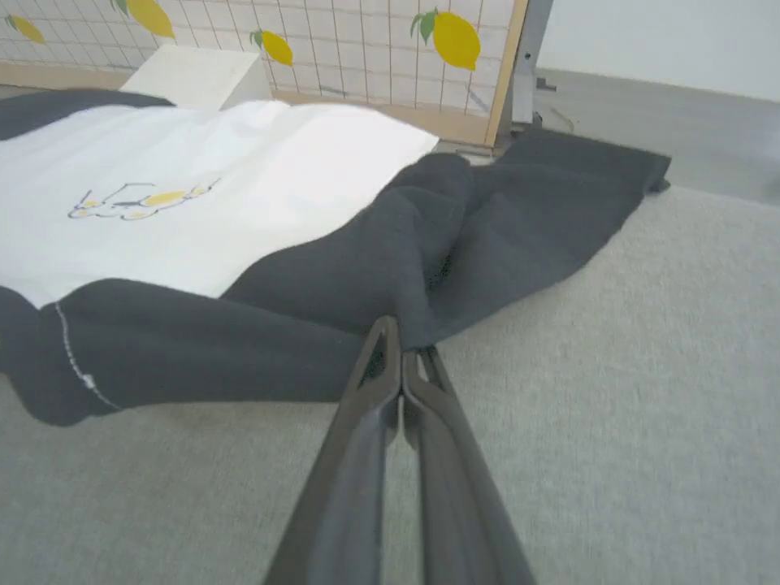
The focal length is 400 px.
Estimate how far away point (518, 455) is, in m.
0.183
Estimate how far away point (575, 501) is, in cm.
17.2
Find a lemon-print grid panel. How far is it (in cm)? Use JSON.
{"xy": [321, 48], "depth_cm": 73.7}
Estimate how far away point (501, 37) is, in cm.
64.7
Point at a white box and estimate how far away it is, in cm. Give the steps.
Position in the image: (200, 76)
Opposite edges: (137, 70), (268, 85)
Apparent span = sqrt((268 - 137)^2 + (85 - 70)^2) = 132 px
Real span: about 25.3 cm
Depth = focal length * real span / apparent span = 400 * 25.3 / 132 = 76.7 cm
